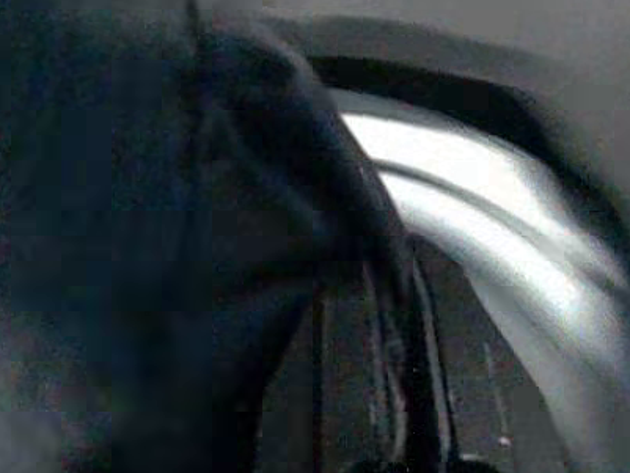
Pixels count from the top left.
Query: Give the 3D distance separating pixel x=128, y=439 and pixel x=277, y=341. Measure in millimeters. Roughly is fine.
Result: 25mm.
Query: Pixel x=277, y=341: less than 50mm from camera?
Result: No.
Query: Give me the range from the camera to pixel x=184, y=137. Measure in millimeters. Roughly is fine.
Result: 118mm.
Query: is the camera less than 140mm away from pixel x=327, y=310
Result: Yes.
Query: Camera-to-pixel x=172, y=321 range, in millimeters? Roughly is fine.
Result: 101mm.
